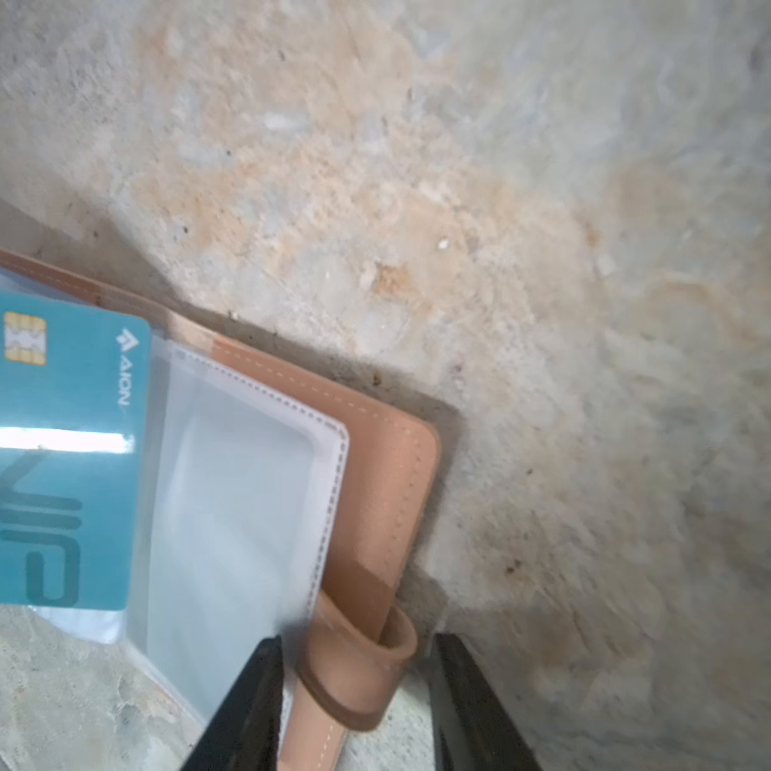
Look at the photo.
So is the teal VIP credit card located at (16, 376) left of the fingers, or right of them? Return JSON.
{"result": "left"}
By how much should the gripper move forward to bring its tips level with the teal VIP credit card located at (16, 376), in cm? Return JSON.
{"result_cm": 3.7}
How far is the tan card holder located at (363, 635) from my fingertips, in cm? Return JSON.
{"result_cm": 0.5}
